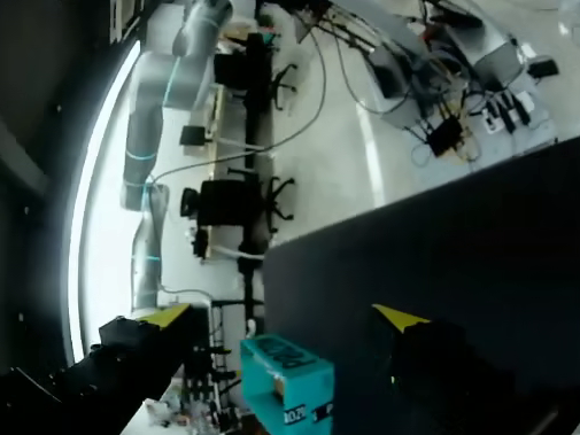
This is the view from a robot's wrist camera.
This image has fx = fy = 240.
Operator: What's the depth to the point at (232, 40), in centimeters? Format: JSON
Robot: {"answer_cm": 298.3}
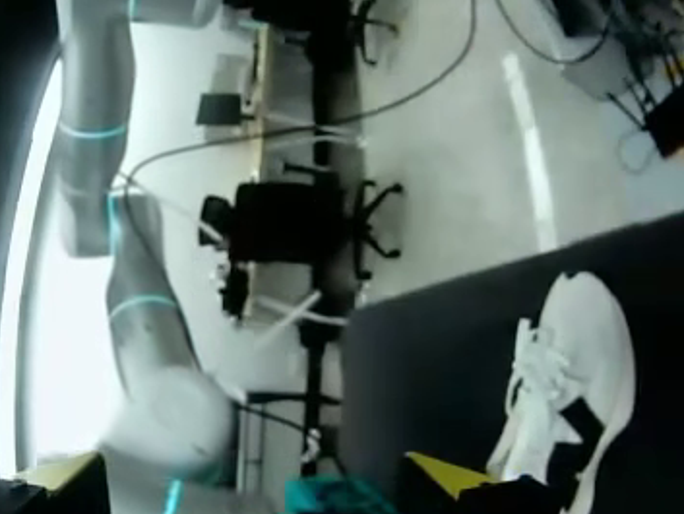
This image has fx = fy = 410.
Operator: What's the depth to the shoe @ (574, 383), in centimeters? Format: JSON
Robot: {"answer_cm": 30.7}
